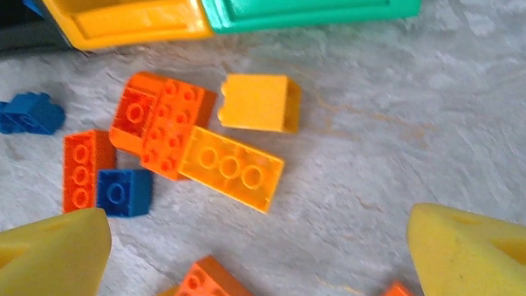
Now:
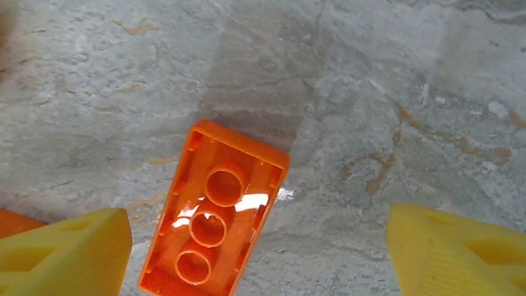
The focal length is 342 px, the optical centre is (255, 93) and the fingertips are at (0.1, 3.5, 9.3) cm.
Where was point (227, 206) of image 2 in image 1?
out of view
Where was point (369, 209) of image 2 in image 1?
out of view
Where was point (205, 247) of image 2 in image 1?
out of view
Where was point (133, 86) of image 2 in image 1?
[352, 237]
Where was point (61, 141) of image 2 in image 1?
[288, 247]
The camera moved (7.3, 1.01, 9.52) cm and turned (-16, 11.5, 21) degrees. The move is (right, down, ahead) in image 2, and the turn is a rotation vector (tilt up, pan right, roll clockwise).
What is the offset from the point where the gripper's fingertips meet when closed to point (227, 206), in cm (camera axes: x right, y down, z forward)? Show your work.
Same point in image 1: out of view, so can't triangulate
Depth ≈ 10.8 cm
Right of the camera = (x - centre x) * depth / focal length = (227 - 255) * 10.8 / 342 = -0.9 cm
Down from the camera = (y - centre y) * depth / focal length = (206 - 93) * 10.8 / 342 = 3.6 cm
Offset = (right, down, depth) - fingertips = (-0.9, 3.6, 10.8) - (0.1, 3.5, 9.3) = (-1.0, 0.1, 1.5) cm
If I closed now, would that point be between the fingertips? maybe
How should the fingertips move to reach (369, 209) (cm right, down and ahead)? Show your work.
Same point in image 1: out of view, so can't triangulate
Depth ≈ 11.1 cm
Right of the camera = (x - centre x) * depth / focal length = (369 - 255) * 11.1 / 342 = 3.7 cm
Down from the camera = (y - centre y) * depth / focal length = (209 - 93) * 11.1 / 342 = 3.8 cm
Offset = (right, down, depth) - fingertips = (3.7, 3.8, 11.1) - (0.1, 3.5, 9.3) = (3.6, 0.3, 1.8) cm
If I closed now, would that point be between the fingertips? maybe
